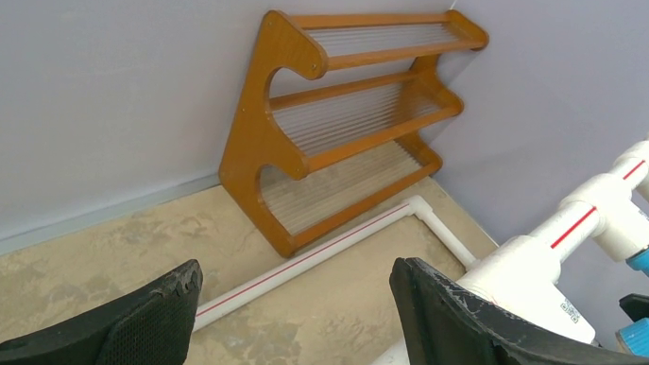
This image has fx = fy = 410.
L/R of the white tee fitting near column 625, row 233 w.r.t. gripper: right
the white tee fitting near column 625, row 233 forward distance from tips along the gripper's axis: 0.09 m
